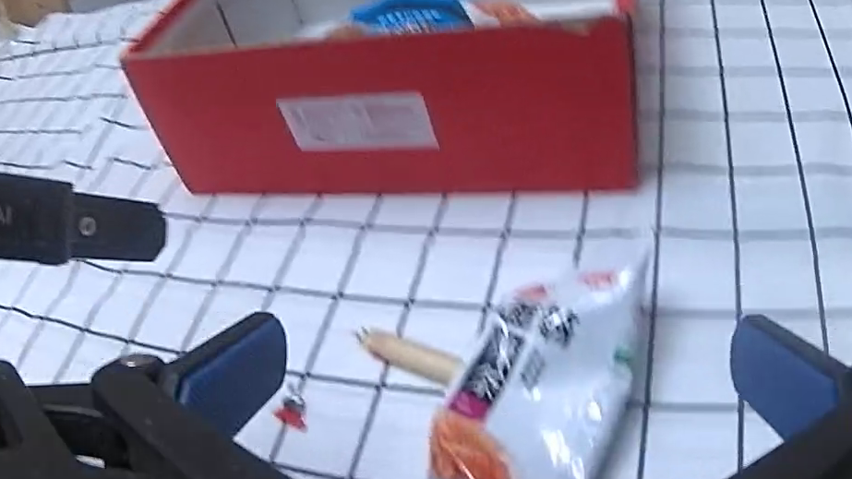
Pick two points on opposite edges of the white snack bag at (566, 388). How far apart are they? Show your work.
Physical span ≈ 6.0 cm
Opposite edges: (474, 346), (621, 413)
Span in the image = √((621 - 474)² + (413 - 346)²) = 162 px
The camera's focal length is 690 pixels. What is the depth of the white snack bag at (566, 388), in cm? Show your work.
Distance = focal length · physical span / span in the image = 690 · 6.0 / 162 = 25.6 cm
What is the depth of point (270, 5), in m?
0.50
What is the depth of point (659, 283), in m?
0.30
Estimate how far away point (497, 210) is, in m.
0.36
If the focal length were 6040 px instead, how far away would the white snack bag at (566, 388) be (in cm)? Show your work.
Distance = focal length · physical span / span in the image = 6040 · 6.0 / 162 = 223.7 cm
